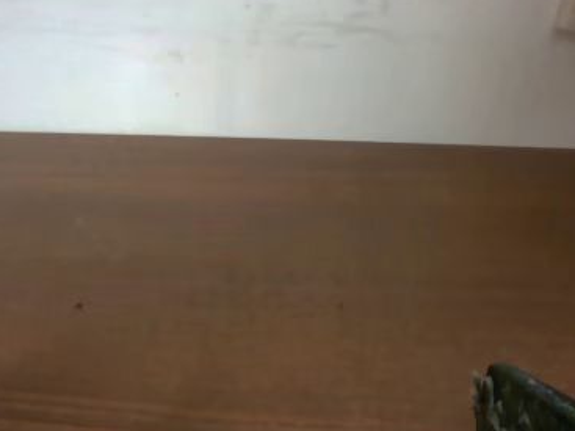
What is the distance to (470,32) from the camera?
574mm

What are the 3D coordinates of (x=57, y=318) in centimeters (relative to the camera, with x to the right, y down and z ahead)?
(-15.8, 7.1, 33.7)

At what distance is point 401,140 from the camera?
638mm

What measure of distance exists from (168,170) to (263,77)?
0.158m

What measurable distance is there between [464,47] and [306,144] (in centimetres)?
20.6

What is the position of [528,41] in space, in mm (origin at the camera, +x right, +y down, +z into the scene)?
(266, -194, 584)

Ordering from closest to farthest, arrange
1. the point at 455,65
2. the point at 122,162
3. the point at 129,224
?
1. the point at 129,224
2. the point at 122,162
3. the point at 455,65

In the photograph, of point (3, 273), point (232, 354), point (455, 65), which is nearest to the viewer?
point (232, 354)

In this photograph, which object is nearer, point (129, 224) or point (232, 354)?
point (232, 354)

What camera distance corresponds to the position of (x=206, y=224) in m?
0.451

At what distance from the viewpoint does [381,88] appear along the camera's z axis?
1.973ft

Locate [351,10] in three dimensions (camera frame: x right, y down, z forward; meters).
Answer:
(0.069, -0.223, 0.553)

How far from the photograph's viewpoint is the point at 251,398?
29.7 centimetres

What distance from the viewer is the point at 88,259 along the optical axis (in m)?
0.395

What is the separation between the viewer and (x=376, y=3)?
552mm

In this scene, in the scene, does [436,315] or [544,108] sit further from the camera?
[544,108]

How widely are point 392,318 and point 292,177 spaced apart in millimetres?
216

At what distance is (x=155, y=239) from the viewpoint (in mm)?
426

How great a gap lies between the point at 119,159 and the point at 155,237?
0.166 m

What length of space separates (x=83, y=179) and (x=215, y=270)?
0.205 meters

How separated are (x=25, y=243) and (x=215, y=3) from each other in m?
0.319

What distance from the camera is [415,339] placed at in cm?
35.2
